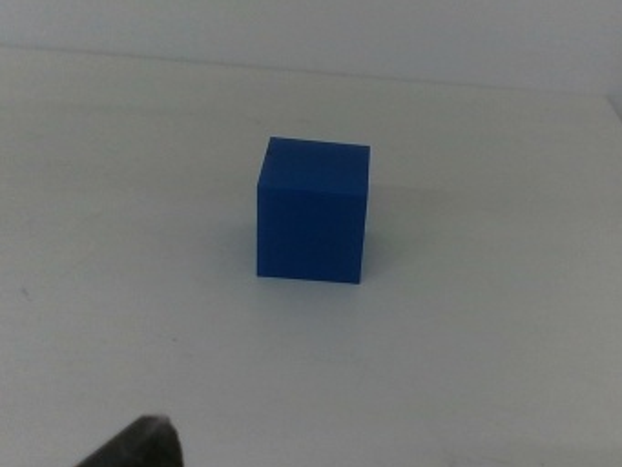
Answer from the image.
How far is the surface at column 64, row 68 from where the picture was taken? 58.0 cm
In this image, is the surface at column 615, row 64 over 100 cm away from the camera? Nope
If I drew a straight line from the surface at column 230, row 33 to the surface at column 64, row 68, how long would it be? 12.5 cm
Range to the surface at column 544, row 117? 59.7 cm
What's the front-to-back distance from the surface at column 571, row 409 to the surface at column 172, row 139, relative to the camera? 16.9 cm
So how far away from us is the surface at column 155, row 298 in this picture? 38.7 cm
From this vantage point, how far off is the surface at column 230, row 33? 63.6 cm
